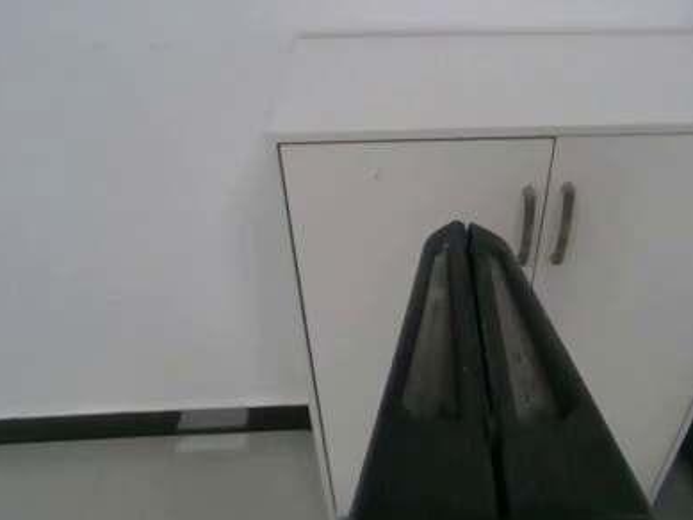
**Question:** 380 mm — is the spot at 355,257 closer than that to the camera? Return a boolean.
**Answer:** False

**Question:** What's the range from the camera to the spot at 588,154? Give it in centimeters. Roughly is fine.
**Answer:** 49 cm.

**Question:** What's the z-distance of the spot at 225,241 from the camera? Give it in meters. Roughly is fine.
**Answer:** Approximately 0.85 m.

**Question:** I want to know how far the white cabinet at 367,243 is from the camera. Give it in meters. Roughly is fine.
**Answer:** About 0.55 m.

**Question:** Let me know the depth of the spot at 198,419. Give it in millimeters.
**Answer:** Close to 1079 mm.

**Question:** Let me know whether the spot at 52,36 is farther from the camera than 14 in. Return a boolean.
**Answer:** True

